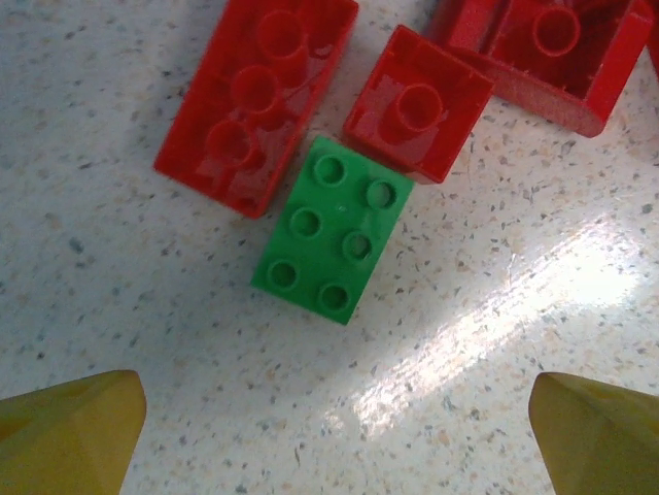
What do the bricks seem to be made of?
They seem to be made of plastic.
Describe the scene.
A green toy brick lies studs-up on a pale speckled surface, with several red bricks lying upside down near it. Two yellowish gripper fingers show at the lower corners, and a bright reflection crosses the surface on the right.
How much distance separates the camera from the square red brick at (x=417, y=103)? Use a full sentence.
From the lens, the square red brick at (x=417, y=103) is about 11.2 cm away.
closer to camera: the surface at (x=460, y=320) or the long red brick at (x=258, y=98)? Use a full sentence.
For the surface at (x=460, y=320) versus the long red brick at (x=258, y=98), closer to the camera is the long red brick at (x=258, y=98).
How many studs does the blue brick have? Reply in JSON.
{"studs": 6, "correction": "The brick with visible studs is green, not blue."}
